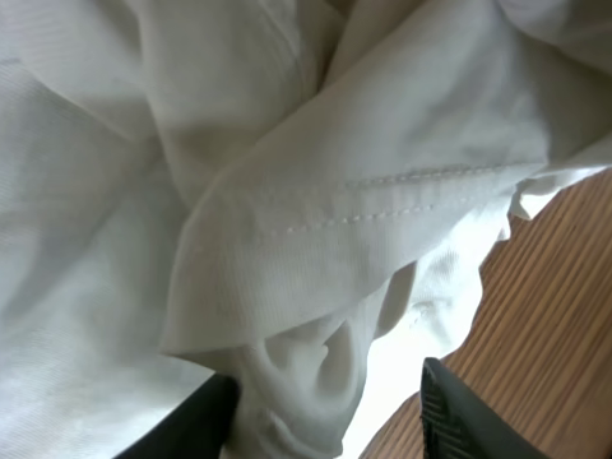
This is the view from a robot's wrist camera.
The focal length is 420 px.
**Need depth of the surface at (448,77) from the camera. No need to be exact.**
The camera is 7 cm from the surface at (448,77).

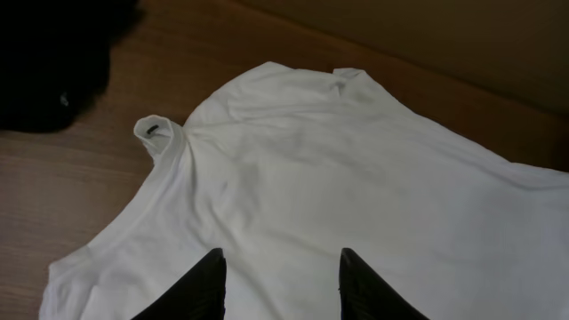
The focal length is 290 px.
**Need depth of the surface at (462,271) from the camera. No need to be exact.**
The camera is 32 cm from the surface at (462,271).

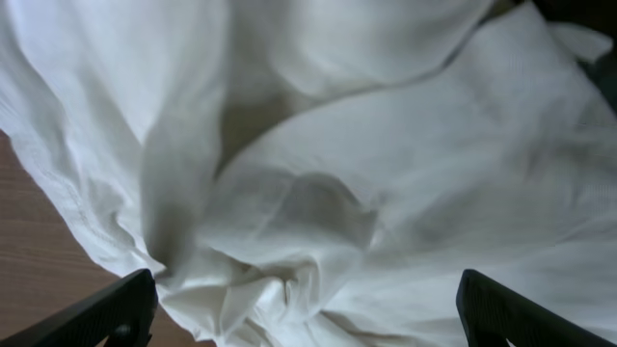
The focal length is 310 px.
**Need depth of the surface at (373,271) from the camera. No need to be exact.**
The camera is 16 cm from the surface at (373,271).

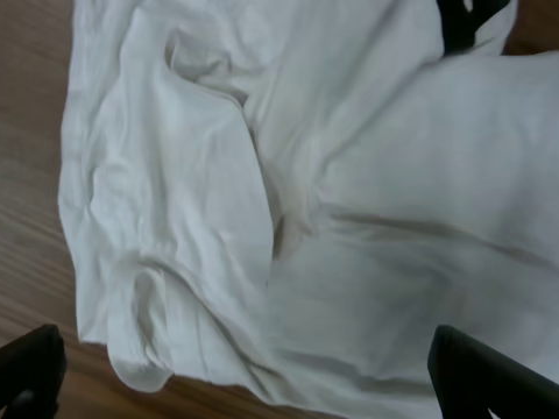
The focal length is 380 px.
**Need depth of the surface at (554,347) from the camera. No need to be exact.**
The camera is 32 cm from the surface at (554,347).

